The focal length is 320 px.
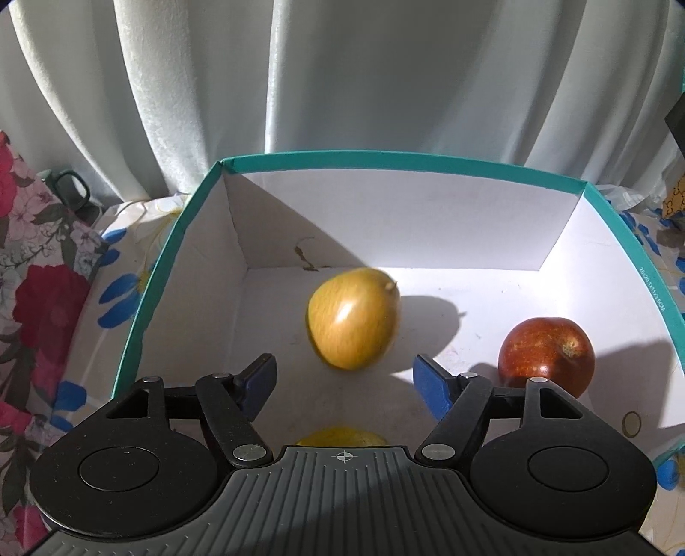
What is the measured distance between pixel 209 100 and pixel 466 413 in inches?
12.45

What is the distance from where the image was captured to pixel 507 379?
17.9 cm

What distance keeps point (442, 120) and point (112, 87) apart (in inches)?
14.88

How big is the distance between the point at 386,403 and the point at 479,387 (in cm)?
12.0

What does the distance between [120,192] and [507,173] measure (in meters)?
0.416

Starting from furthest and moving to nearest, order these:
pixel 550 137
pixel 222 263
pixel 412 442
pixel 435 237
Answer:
pixel 550 137 > pixel 435 237 > pixel 222 263 > pixel 412 442

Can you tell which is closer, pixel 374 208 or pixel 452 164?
pixel 452 164

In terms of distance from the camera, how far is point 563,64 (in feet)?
0.813

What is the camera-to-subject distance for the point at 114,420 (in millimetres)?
61

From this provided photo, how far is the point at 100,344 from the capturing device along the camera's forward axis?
0.709 feet

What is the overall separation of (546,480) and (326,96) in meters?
0.323

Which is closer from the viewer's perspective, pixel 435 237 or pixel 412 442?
pixel 412 442

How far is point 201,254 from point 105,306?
16.0 cm

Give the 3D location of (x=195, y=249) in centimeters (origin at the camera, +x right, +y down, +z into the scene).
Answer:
(-8.3, -1.8, 16.7)

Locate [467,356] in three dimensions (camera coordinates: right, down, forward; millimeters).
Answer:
(92, 55, 220)

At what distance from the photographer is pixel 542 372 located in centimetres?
16.0

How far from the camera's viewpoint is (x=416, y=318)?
240 millimetres

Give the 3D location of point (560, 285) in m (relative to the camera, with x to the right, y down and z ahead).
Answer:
(0.199, 0.002, 0.244)

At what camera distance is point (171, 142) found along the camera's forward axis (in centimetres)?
27.6

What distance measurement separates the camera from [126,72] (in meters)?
0.222

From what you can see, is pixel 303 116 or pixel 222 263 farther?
pixel 303 116

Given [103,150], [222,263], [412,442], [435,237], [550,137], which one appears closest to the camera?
[412,442]

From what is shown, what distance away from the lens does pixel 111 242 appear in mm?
296
